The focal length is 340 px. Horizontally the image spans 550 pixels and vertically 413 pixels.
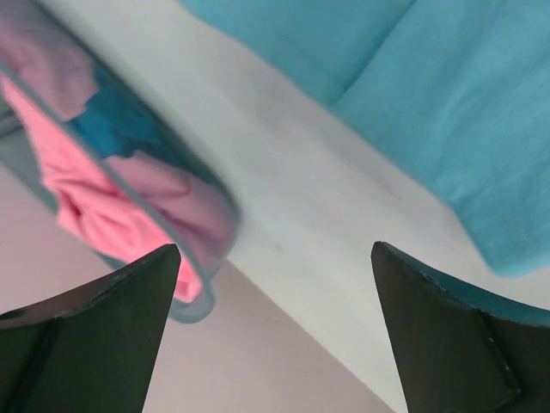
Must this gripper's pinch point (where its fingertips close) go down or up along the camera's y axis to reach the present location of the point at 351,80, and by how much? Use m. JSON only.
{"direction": "up", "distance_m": 0.081}

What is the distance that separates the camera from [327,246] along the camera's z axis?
0.262 m

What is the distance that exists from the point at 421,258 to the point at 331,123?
0.103m

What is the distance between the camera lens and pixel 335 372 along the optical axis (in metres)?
0.450

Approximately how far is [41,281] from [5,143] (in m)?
0.191

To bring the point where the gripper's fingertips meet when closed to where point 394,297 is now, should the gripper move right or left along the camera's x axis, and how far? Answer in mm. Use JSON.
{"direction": "right", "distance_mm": 44}

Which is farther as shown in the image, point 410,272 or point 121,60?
point 121,60

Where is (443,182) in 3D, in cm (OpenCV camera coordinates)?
(8.4, -1.3, 17.0)

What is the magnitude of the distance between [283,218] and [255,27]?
5.60 inches

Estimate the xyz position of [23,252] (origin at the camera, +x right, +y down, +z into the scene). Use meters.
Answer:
(-0.303, 0.051, 0.395)

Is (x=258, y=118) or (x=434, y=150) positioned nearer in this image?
(x=434, y=150)

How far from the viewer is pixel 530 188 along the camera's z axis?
0.142 meters

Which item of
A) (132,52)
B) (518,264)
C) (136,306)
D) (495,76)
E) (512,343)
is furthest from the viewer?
(132,52)

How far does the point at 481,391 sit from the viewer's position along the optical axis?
72 millimetres

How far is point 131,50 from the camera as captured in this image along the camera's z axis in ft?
0.820

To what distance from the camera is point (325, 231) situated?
252 mm

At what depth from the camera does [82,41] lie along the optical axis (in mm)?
277

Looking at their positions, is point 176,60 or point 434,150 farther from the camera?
point 176,60

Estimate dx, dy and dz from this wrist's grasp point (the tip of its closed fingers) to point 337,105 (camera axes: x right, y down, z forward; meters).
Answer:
(0.033, -0.073, 0.028)

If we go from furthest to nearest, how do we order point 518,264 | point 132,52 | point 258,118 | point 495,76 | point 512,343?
point 132,52 > point 258,118 > point 518,264 > point 495,76 > point 512,343

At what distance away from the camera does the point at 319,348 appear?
406 mm

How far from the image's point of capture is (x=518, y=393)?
0.208 feet

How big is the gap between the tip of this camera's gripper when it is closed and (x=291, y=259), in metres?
0.160

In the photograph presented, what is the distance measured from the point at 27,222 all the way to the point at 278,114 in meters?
0.377

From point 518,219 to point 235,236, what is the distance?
0.218 m

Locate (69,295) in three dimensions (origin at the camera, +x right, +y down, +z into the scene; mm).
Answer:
(-56, 23, 89)

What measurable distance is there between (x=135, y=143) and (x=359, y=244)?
0.188m
